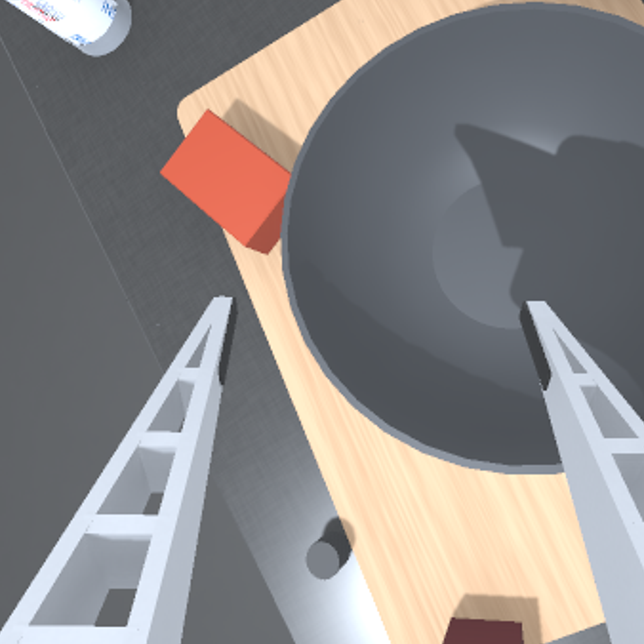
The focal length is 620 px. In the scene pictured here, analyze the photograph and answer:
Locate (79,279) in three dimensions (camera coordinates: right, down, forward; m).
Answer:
(-0.486, -0.089, 1.251)

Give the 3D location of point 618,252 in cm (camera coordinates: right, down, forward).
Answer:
(12.9, -3.1, 26.7)

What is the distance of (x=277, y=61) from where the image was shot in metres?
0.332

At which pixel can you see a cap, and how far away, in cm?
(328, 555), 29.2 cm

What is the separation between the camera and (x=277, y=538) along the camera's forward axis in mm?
319

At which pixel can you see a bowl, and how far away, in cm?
(528, 206), 28.2 cm

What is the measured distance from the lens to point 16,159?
1324 millimetres

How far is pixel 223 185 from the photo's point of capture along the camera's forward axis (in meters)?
0.306

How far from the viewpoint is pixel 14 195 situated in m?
1.319

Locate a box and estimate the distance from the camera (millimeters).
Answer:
[231, 181], 304 millimeters

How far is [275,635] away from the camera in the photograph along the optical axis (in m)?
1.082

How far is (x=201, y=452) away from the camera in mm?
107

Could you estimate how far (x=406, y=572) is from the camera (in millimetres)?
298
